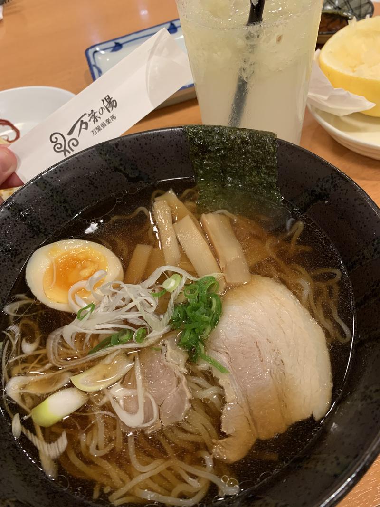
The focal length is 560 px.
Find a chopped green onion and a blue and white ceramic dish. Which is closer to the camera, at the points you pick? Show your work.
Chopped green onion: pixel (198, 319), depth ~ 28.7 cm
Blue and white ceramic dish: pixel (130, 43), depth ~ 48.9 cm
Comparison: 28.7 < 48.9
Answer: chopped green onion
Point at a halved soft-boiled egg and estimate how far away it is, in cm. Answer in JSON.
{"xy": [69, 271], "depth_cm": 33.2}
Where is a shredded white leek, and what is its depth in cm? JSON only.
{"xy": [119, 314], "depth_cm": 29.5}
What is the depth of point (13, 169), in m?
0.36
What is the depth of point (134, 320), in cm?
30.1
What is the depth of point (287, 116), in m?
0.35
